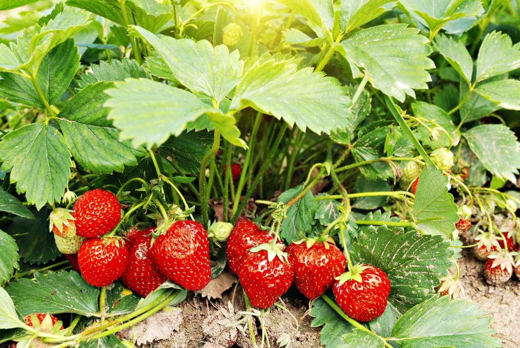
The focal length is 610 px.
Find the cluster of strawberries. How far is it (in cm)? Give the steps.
Location: (303, 270)
Edge pixels: (225, 250), (388, 295)
Size in pixels = √((388 − 225)² + (295 − 250)²) = 169 px
Actual size ≈ 9.9 cm
Distance from the camera = focal length × actual size ÷ size in pixels = 610 × 9.9 ÷ 169 = 35.7 cm
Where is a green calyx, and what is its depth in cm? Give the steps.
Location: (352, 274)
Edge pixels: (336, 280), (370, 266)
Size in pixels = √((370 − 336)² + (280 − 266)²) = 37 px
Actual size ≈ 2.1 cm
Distance from the camera = focal length × actual size ÷ size in pixels = 610 × 2.1 ÷ 37 = 34.6 cm
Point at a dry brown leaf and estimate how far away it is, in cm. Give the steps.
Location: (218, 285)
Edge pixels: (202, 296), (233, 275)
Size in pixels = √((233 − 202)² + (296 − 275)²) = 37 px
Actual size ≈ 2.4 cm
Distance from the camera = focal length × actual size ÷ size in pixels = 610 × 2.4 ÷ 37 = 39.6 cm
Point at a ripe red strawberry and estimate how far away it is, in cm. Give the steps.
Location: (141, 264)
Edge pixels: (138, 230), (144, 296)
Size in pixels = √((144 − 138)² + (296 − 230)²) = 66 px
Actual size ≈ 4.0 cm
Distance from the camera = focal length × actual size ÷ size in pixels = 610 × 4.0 ÷ 66 = 37.0 cm
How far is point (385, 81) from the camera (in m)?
0.344
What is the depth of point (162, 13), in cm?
39.1
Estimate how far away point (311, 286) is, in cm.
37.0
